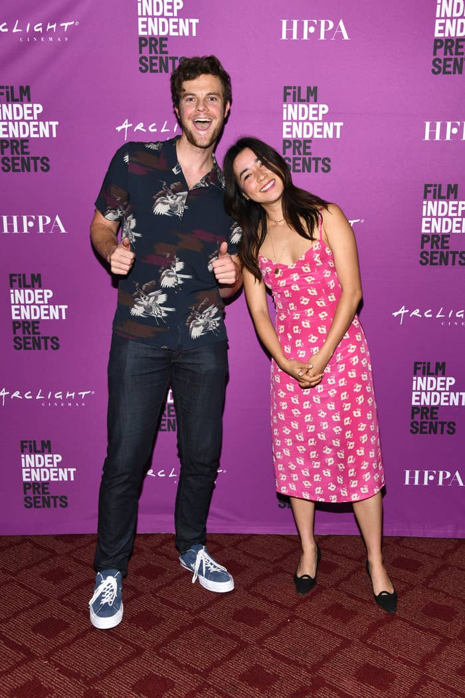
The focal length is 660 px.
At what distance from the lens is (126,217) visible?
2389 mm

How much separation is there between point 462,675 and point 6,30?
9.63 ft

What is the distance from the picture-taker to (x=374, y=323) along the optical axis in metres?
2.92

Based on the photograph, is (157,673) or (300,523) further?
(300,523)

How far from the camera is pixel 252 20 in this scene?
105 inches

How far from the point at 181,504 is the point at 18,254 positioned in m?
1.28

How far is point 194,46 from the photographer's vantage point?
8.79ft

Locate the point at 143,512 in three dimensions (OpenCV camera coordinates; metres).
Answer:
(-0.43, 0.78, 3.14)

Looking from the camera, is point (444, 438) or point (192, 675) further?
point (444, 438)

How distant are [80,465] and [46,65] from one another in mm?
1751

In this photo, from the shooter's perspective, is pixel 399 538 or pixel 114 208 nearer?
pixel 114 208

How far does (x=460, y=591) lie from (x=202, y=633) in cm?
105

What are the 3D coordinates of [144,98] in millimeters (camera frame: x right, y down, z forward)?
(-366, -1043, 2730)

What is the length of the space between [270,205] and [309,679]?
1.61 m

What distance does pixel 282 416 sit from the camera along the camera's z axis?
8.25 ft

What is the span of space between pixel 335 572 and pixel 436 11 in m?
2.33

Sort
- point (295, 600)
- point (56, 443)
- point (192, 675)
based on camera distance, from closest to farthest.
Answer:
point (192, 675), point (295, 600), point (56, 443)

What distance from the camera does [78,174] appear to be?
9.16 feet

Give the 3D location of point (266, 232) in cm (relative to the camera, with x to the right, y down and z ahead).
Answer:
(13, -43, 245)

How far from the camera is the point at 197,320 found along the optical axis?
2402mm

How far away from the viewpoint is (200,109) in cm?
227

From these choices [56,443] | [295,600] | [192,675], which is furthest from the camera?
[56,443]

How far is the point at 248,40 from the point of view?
2674mm
